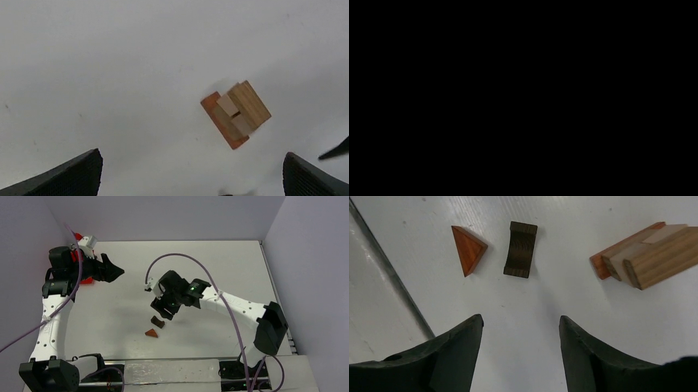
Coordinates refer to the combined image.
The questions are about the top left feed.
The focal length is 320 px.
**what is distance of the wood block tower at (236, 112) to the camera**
17.0 in.

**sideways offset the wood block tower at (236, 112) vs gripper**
Right: 1.9 in.

